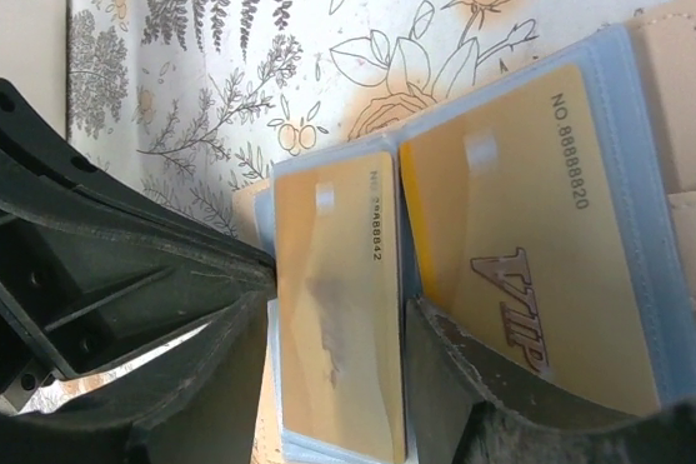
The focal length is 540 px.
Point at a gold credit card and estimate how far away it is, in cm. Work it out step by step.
Pixel: (336, 198)
Edge pixels: (334, 164), (343, 448)
Size in the image = sqrt((343 - 334)**2 + (448 - 164)**2) = 284 px
Actual size ~ 8.7 cm
Depth = focal length * actual size / size in the image = 540 * 8.7 / 284 = 16.5 cm
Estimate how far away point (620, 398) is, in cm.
11.0
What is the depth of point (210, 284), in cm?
18.4
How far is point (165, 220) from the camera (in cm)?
18.3
